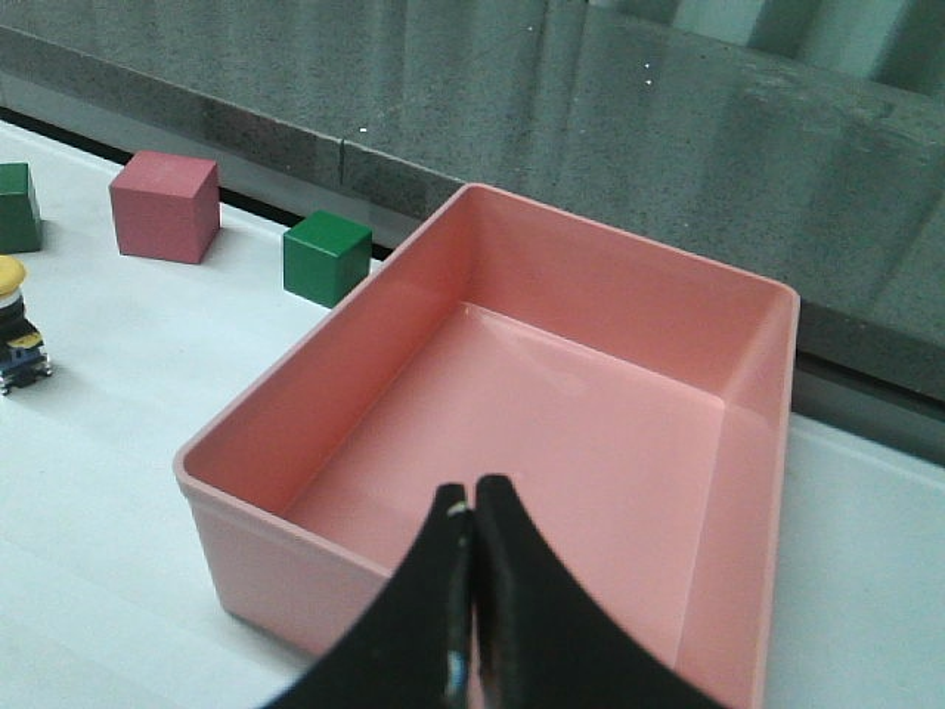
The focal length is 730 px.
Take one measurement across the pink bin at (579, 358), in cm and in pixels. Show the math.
Physical size ≈ 25.7 cm
Opposite edges: (238, 398), (781, 468)
Size in the image = √((781 - 238)² + (468 - 398)²) = 547 px
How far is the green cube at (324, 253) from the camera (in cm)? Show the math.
Physical size ≈ 6.6 cm
Opposite edges: (309, 298), (338, 218)
Size in the image = √((338 - 309)² + (298 - 218)²) = 85 px
Distance = focal length · physical size / size in the image = 730 · 6.6 / 85 = 56.7 cm
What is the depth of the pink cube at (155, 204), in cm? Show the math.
Physical size ≈ 8.1 cm
Opposite edges: (111, 199), (219, 213)
Size in the image = √((219 - 111)² + (213 - 199)²) = 109 px
Distance = focal length · physical size / size in the image = 730 · 8.1 / 109 = 54.2 cm
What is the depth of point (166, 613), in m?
0.350
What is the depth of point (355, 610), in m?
0.296
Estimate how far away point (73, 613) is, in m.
0.343
